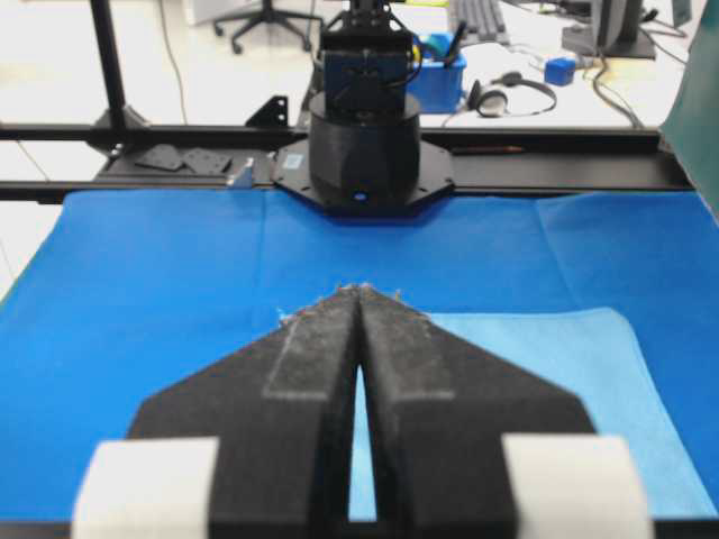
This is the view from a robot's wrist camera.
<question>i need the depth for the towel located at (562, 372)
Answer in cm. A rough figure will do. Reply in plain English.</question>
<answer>The z-distance from the camera to the towel located at (562, 372) is 10 centimetres.</answer>
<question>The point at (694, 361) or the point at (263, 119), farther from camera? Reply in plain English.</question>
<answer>From the camera's viewpoint, the farther of the point at (694, 361) and the point at (263, 119) is the point at (263, 119).</answer>
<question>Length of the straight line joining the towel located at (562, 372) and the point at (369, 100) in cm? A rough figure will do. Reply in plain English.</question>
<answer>The estimated distance from the point at (369, 100) to the towel located at (562, 372) is 65 centimetres.</answer>
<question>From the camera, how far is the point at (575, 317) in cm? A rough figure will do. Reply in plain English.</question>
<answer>The camera depth at the point at (575, 317) is 63 centimetres.</answer>
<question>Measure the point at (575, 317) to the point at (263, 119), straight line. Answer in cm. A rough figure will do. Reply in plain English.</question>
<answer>The actual distance between the point at (575, 317) and the point at (263, 119) is close to 50 centimetres.</answer>
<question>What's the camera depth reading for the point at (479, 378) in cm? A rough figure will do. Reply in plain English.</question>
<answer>The point at (479, 378) sits 10 centimetres from the camera.</answer>
